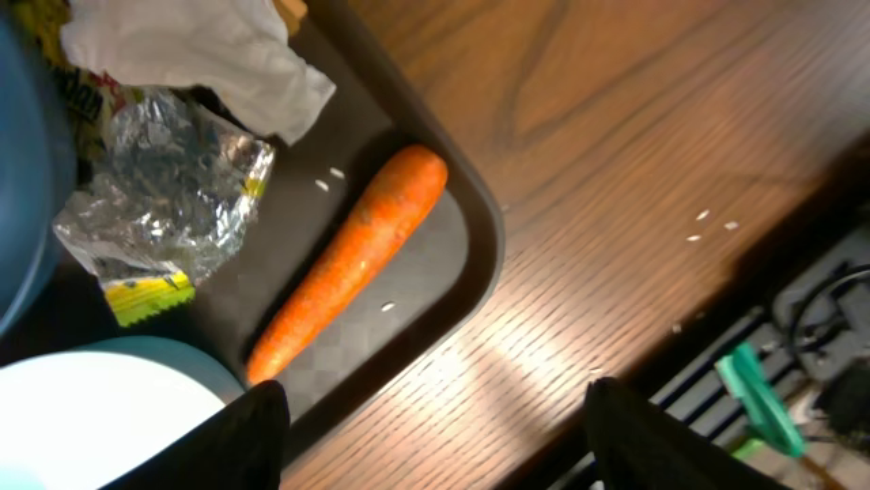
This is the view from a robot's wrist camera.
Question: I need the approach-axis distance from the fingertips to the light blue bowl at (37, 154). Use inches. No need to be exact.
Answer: 3 inches

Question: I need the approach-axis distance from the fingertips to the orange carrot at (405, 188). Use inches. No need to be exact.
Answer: 4 inches

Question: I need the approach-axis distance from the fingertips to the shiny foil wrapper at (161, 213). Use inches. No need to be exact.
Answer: 4 inches

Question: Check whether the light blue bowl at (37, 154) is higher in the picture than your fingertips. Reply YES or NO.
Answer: YES

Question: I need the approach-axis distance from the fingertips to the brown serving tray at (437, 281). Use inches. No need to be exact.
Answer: 5 inches

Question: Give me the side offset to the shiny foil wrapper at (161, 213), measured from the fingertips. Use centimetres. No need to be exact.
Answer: left 11 centimetres

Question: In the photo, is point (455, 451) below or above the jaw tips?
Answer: below

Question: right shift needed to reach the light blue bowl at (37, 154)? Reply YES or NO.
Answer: NO

